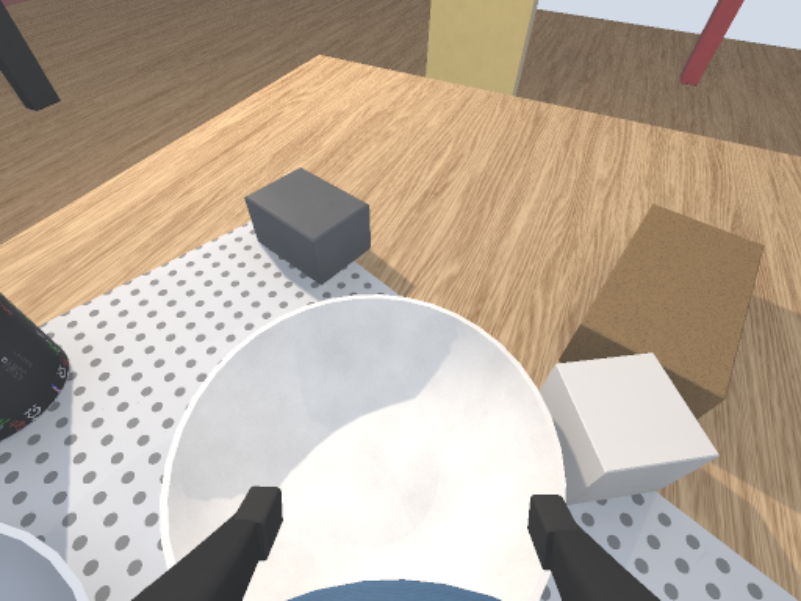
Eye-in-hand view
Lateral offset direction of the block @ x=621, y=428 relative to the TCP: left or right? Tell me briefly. Right, I think.
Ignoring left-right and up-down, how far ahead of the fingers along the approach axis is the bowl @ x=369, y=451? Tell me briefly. Roughly 0.085 metres ahead of the tips.
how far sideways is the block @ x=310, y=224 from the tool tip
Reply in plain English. 0.069 metres to the left to line up with the block @ x=310, y=224.
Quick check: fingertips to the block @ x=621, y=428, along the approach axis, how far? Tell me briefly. 0.054 metres forward.
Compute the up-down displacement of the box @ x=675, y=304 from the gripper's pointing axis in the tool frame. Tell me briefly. A correction of 0.040 metres up.
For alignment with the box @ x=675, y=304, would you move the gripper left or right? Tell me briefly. For the box @ x=675, y=304, it's right.
